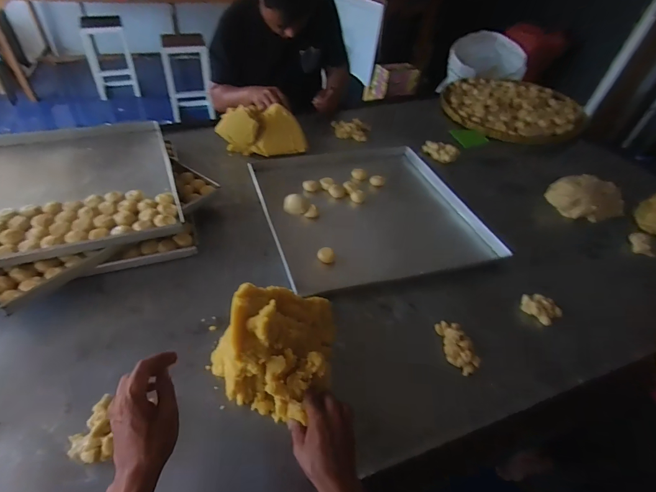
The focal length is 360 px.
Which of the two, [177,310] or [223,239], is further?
[223,239]

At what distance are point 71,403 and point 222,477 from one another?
0.28 metres

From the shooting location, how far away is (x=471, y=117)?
4.443 feet

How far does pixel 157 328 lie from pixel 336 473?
40.3 cm

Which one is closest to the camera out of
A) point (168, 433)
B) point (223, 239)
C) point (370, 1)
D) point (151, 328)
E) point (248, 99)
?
point (168, 433)

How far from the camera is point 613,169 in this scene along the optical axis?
1.18 metres

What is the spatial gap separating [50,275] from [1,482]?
1.119 feet

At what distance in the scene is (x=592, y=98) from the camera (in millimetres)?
2381

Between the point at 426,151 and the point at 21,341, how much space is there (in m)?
1.14

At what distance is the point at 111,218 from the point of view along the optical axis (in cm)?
70.7

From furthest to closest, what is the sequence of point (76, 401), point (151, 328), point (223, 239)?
1. point (223, 239)
2. point (151, 328)
3. point (76, 401)

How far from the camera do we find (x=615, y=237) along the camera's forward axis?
3.237 ft

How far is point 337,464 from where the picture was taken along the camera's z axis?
44.5cm

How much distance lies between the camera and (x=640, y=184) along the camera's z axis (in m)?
1.09

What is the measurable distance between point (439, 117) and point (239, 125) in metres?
0.77

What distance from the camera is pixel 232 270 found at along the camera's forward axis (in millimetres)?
739

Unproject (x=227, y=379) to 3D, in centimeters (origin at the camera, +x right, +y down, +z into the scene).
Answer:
(-16.3, 21.5, 55.2)

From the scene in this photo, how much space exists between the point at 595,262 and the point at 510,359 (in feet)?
1.65

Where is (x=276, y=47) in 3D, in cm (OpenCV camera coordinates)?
(-17.7, -64.2, 119.6)

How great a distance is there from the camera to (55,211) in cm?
70.6

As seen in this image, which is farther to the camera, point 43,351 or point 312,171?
point 312,171

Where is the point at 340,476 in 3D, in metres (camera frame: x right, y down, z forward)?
(0.013, 0.288, 0.436)

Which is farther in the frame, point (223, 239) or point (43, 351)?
point (223, 239)
